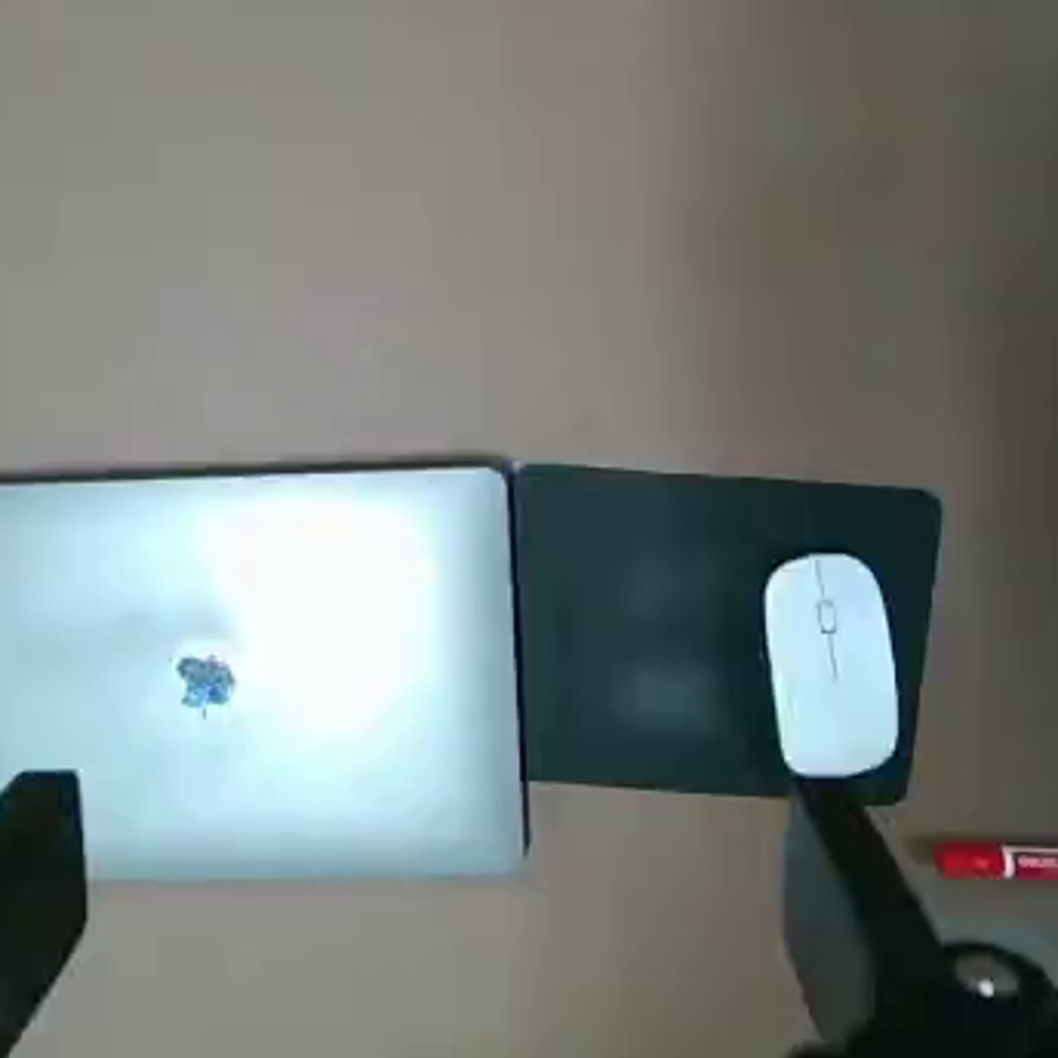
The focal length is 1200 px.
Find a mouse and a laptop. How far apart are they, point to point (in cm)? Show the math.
Mouse: pixel (831, 665), depth ≈ 56.5 cm
Laptop: pixel (266, 662), depth ≈ 59.1 cm
Gap across the image ≈ 27.3 cm
Depth gap = 59.1 - 56.5 = 2.6 cm
Straight-line distance = sqrt(gap across the image^2 + depth gap^2) = sqrt(27.3^2 + 2.6^2) = 27.4 cm
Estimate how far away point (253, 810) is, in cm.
60.4
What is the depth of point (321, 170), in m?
0.565
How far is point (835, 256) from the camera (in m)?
0.562
